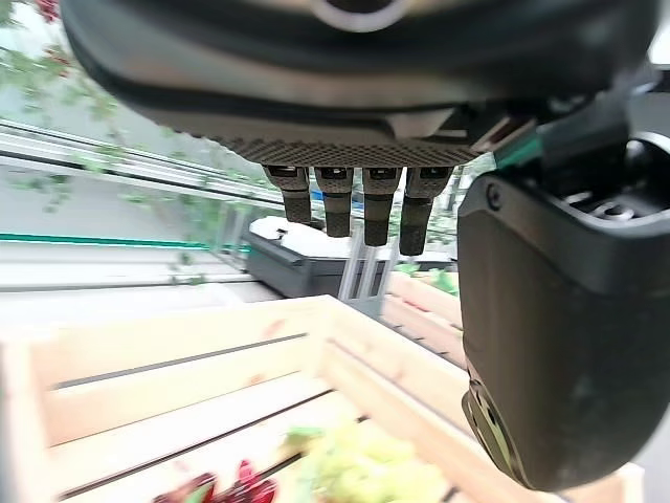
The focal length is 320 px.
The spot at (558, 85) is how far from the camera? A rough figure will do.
5 centimeters
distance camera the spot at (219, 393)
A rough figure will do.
42 centimeters
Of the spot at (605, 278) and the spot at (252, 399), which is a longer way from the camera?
the spot at (252, 399)
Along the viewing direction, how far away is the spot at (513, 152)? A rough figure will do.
6 centimeters
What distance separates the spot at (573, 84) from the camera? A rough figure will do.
5 centimeters
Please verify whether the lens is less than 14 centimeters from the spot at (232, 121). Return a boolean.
true
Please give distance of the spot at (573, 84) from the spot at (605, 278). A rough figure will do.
3 centimeters
